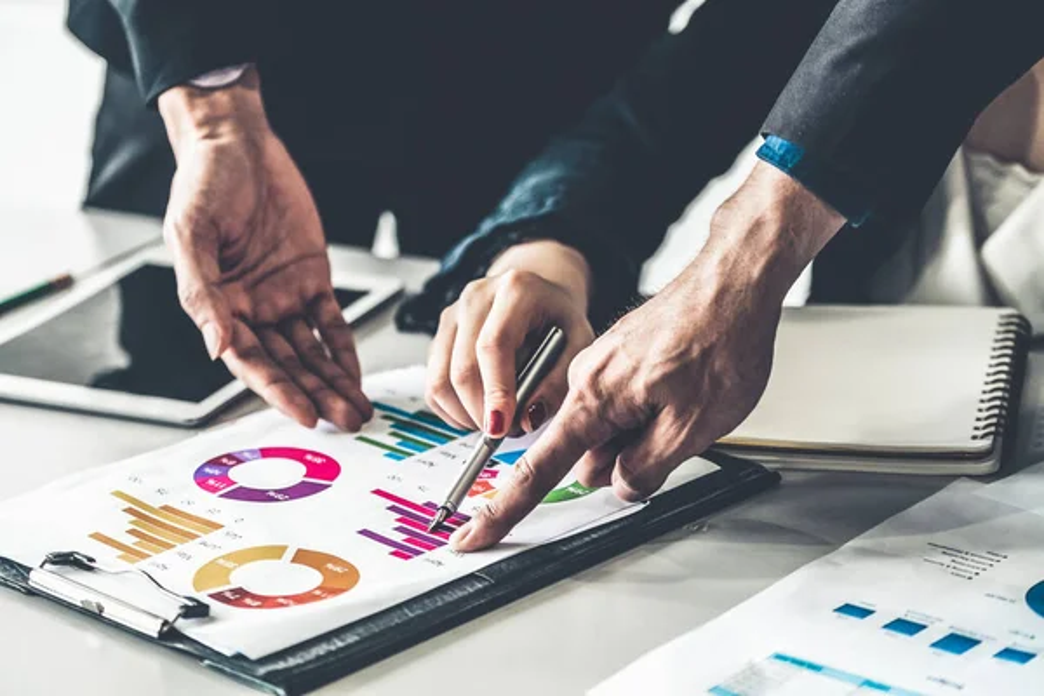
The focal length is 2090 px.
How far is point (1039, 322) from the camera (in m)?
1.339
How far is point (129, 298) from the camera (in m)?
1.405
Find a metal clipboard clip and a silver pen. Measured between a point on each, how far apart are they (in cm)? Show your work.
Metal clipboard clip: at (108, 601), depth: about 97.8 cm
Silver pen: at (495, 442), depth: about 111.3 cm
Offset in the image plane: about 19.1 cm
Depth offset = 111.3 - 97.8 = 13.5 cm
Distance = sqrt(offset in the image plane^2 + depth offset^2) = sqrt(19.1^2 + 13.5^2) = 23.4 cm
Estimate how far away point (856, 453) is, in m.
1.146
